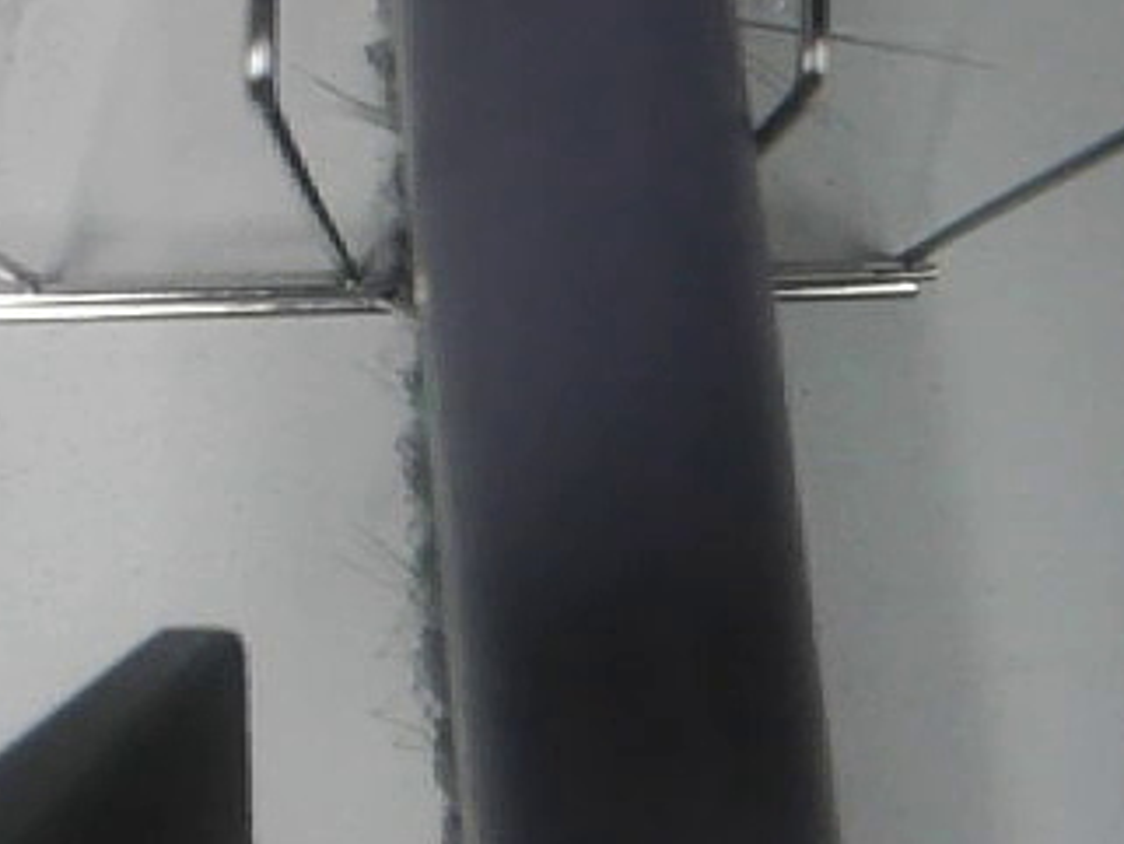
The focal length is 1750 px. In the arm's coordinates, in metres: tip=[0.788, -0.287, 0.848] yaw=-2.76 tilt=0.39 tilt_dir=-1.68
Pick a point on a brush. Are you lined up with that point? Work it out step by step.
Brush: at (607, 569)
Going straight down, the gripper lands at: (686, 689)
Offset right in the picture: about -0.005 m
Offset up in the picture: about 0.009 m
Picture right, in the arm's axes = (cos(yaw), sin(yaw)) = (cos(-2.76), sin(-2.76)) = (-0.928, -0.372)
Picture up, in the arm's axes = (-sin(yaw), cos(yaw)) = (0.372, -0.928)
Move = offset right * picture right + offset up * picture up = -0.005 * (-0.928, -0.372) + 0.009 * (0.372, -0.928) = (0.008, -0.006) m
New position = tip + move = (0.788, -0.287) + (0.008, -0.006) = (0.796, -0.293) m
Length of the move = sqrt(0.008^2 + (-0.006)^2) = 0.010 m
Lined up (within 0.02 m)? 0.010 < 0.02, so yes
